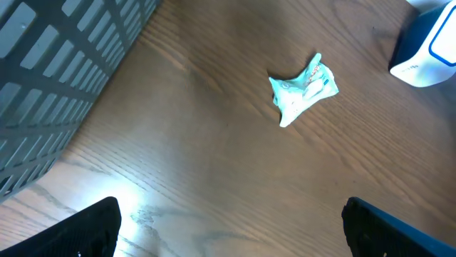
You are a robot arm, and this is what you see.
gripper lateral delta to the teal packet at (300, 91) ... Right 4.4 inches.
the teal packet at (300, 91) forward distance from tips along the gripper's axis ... 11.0 inches.
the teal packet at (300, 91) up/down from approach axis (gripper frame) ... Down 1.4 inches.
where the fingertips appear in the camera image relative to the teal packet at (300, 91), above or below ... Below.
